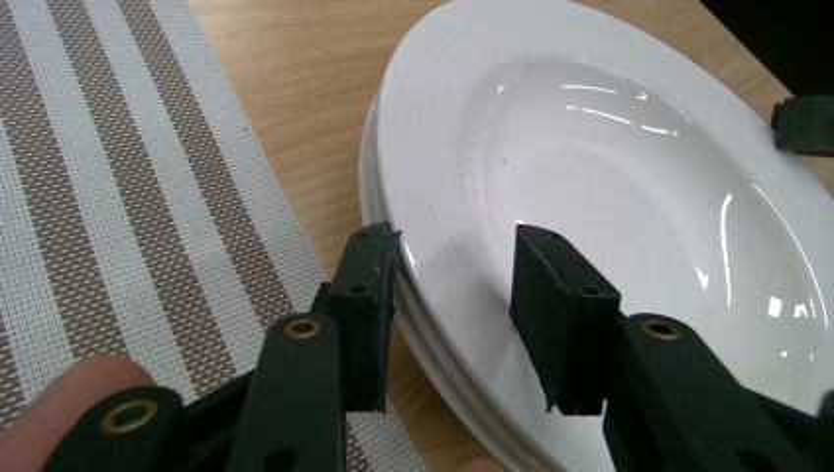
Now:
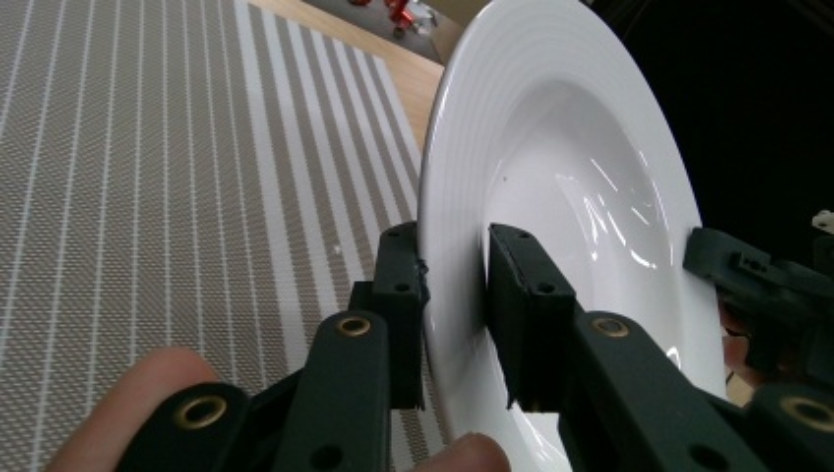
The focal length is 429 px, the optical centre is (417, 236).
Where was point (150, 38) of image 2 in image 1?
out of view
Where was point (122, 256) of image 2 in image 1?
out of view
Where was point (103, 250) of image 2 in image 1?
out of view
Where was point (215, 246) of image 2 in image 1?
out of view
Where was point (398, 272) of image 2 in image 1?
on the gripper
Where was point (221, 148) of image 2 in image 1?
out of view
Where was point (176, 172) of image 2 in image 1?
out of view
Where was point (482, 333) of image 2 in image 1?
moved
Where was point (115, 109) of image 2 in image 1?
out of view
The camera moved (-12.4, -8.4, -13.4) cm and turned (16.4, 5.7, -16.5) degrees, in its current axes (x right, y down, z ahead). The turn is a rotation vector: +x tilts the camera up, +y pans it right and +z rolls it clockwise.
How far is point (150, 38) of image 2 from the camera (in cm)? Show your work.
In image 1: out of view, so can't triangulate
Depth by eye ≈ 26.4 cm
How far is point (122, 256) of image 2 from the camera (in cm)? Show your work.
In image 1: out of view, so can't triangulate
Depth by eye ≈ 18.5 cm
